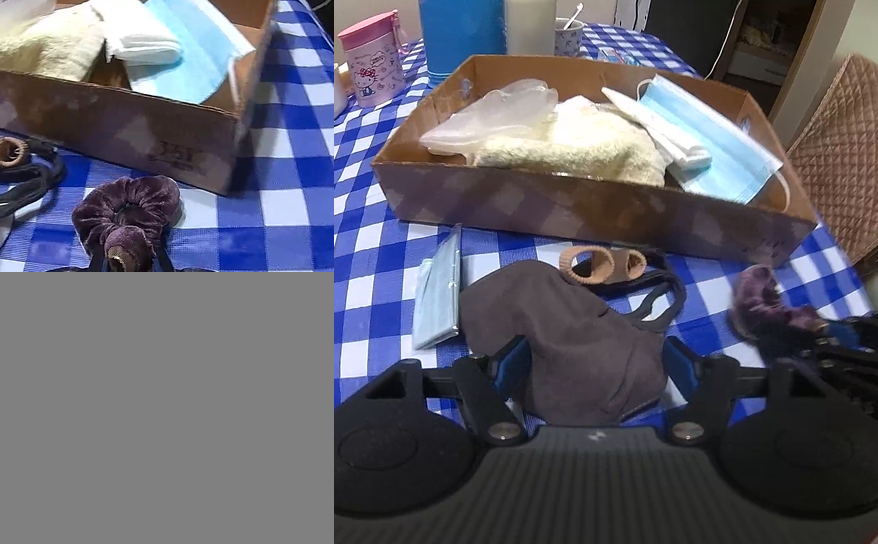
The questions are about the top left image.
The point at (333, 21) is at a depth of 0.876 metres.
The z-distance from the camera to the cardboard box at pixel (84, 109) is 0.198 metres.
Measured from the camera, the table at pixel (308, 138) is 0.239 metres away.
